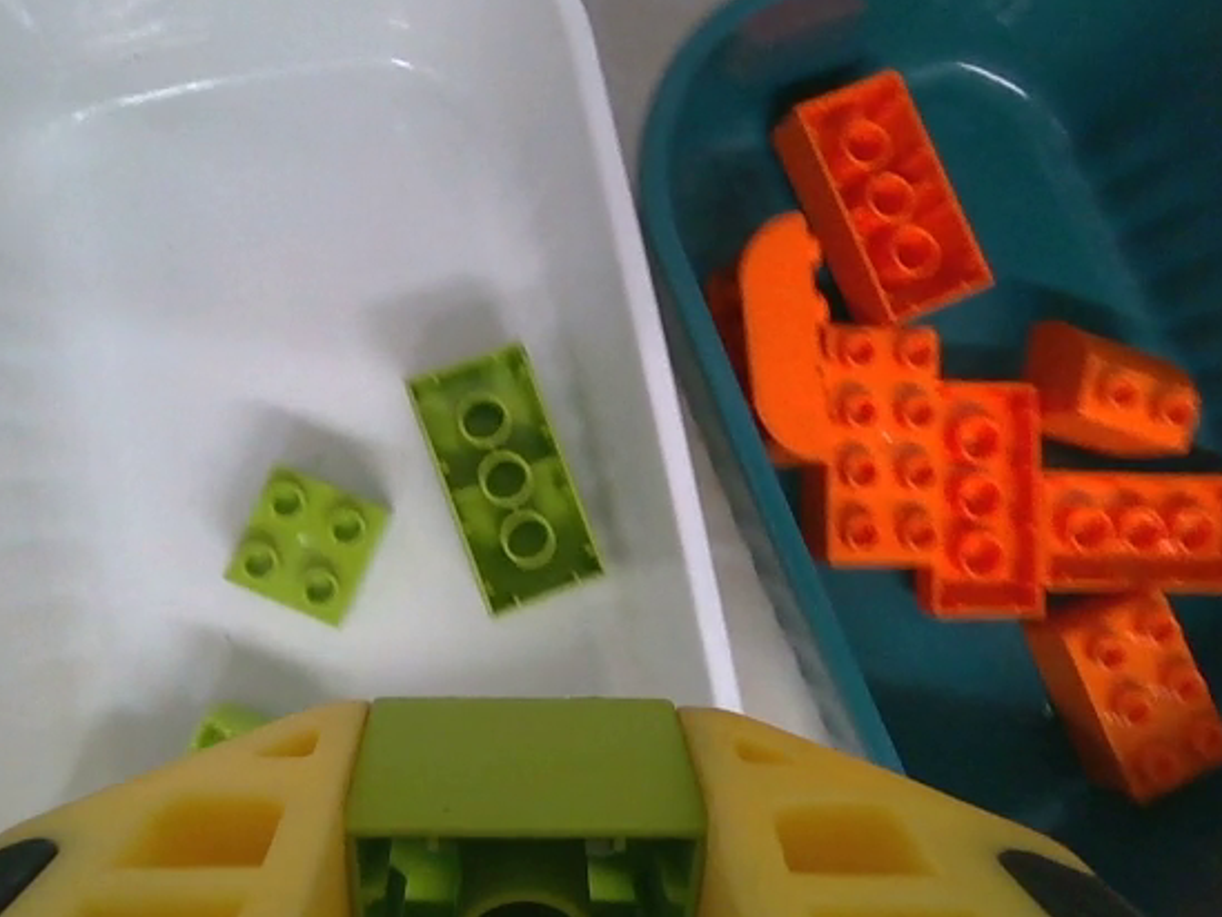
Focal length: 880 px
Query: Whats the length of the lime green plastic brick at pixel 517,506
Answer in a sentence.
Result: A ruler laid along the lime green plastic brick at pixel 517,506 would read about 62 mm.
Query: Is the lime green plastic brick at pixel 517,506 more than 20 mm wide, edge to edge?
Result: yes
